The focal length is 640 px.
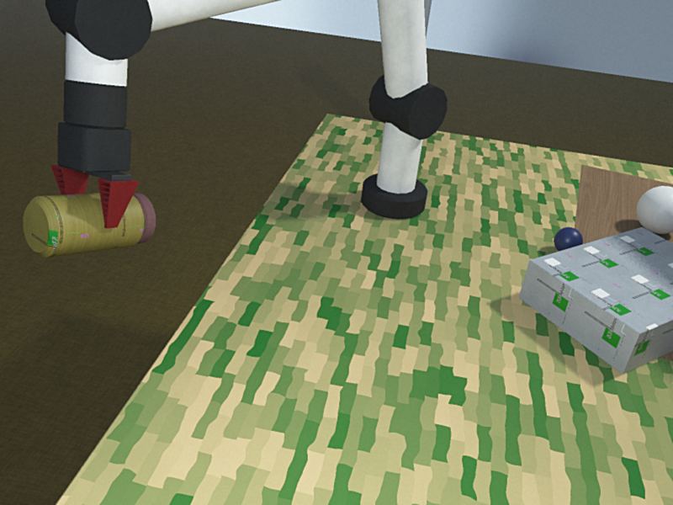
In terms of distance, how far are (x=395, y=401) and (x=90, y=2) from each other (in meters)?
0.482

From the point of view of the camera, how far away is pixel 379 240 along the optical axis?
3.009ft

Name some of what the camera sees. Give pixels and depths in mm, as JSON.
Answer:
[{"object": "box", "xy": [609, 295], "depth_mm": 737}, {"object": "ball", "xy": [656, 209], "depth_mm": 976}, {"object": "jar", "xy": [83, 225], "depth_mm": 661}]

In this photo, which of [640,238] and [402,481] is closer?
[402,481]

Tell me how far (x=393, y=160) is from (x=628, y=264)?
0.351 metres

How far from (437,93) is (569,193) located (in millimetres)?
368

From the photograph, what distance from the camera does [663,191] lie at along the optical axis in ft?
3.220

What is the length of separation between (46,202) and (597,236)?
30.42 inches

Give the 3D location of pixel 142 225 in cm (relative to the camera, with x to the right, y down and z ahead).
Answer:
(-21.7, -3.0, 71.9)

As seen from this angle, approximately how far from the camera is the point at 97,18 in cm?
61.3

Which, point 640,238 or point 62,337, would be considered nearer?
point 640,238

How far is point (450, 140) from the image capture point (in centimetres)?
129.4

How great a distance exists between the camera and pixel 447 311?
781mm

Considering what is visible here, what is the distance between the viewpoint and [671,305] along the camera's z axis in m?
0.731

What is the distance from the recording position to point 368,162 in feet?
3.790

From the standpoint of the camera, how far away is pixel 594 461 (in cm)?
59.7

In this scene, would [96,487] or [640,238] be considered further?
[640,238]

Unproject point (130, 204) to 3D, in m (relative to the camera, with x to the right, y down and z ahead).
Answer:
(-0.227, -0.053, 0.711)
